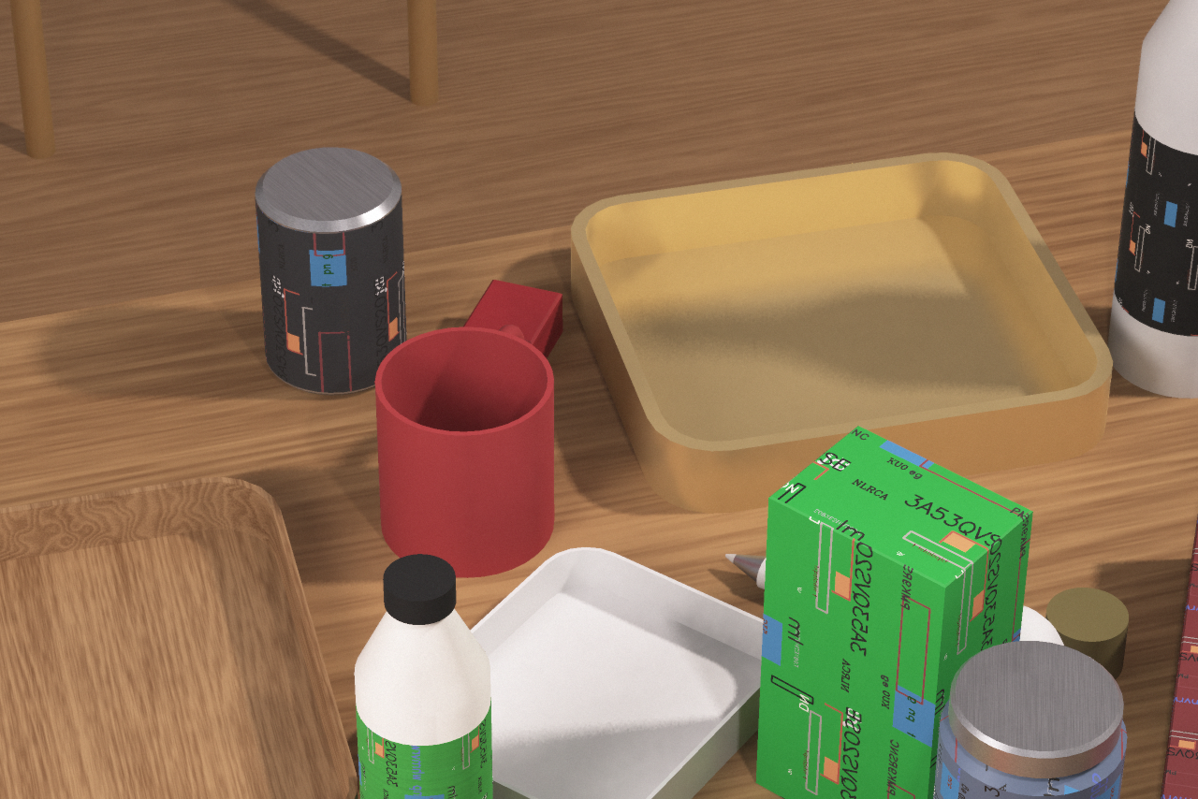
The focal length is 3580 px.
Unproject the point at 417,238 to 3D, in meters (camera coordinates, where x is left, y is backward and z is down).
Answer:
(0.170, -3.358, -0.151)

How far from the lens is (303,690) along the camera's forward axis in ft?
5.476

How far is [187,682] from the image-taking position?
1673 millimetres

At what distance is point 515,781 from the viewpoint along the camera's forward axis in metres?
1.621

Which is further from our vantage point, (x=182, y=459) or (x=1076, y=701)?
(x=182, y=459)

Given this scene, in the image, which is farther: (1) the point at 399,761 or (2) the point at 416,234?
(2) the point at 416,234

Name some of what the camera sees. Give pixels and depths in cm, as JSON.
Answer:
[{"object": "mug", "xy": [466, 475], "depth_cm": 169.8}, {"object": "jar", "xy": [1031, 727], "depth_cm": 143.9}]

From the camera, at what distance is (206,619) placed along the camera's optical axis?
1.708m

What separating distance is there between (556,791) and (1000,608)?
0.227 meters

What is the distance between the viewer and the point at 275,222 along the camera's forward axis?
1791mm

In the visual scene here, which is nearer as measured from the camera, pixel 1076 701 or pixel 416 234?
pixel 1076 701

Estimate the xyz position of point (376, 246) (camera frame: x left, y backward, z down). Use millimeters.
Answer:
(112, -1801, -77)

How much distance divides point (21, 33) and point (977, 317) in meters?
1.675

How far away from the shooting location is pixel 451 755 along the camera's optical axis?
150.5 centimetres

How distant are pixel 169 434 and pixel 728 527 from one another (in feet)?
0.957

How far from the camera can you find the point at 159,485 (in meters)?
1.740

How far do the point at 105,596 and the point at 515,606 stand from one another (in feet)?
0.655

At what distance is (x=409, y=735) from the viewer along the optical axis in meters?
1.495
